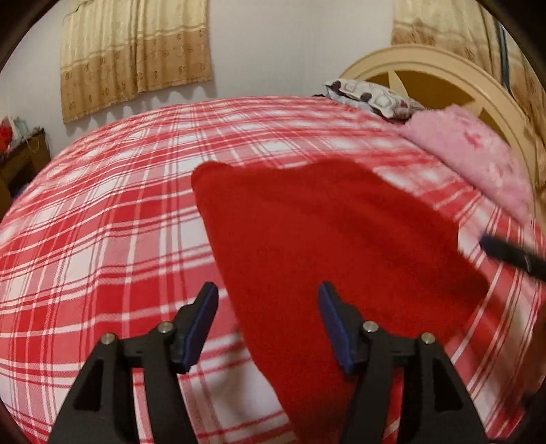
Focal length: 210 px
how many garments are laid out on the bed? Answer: There is one garment on the bed.
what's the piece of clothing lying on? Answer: It's lying on the checked cover on the bed.
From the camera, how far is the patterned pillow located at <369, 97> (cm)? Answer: Maybe 76.1 cm.
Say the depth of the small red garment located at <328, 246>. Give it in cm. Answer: It's 16.6 cm away.
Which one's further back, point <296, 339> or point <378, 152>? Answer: I'd go with point <378, 152>.
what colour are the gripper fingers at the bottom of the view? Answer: black
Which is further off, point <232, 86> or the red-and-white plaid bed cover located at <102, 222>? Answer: Point <232, 86>, it's more distant.
